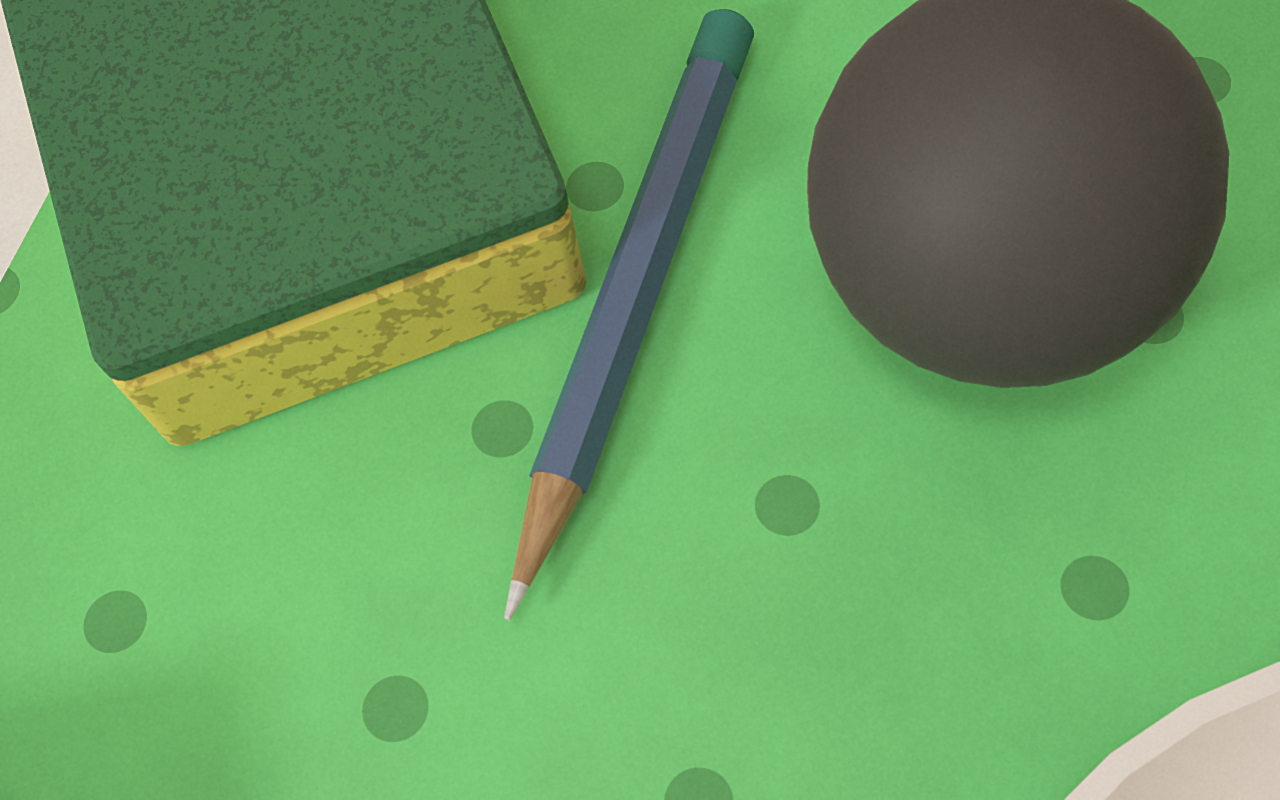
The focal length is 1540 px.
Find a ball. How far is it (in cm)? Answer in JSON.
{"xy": [1018, 185], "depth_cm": 18.7}
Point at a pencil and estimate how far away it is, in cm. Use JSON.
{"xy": [629, 291], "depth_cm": 23.5}
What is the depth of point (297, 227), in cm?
21.8
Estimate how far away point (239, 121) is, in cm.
22.6
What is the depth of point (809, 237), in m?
0.246
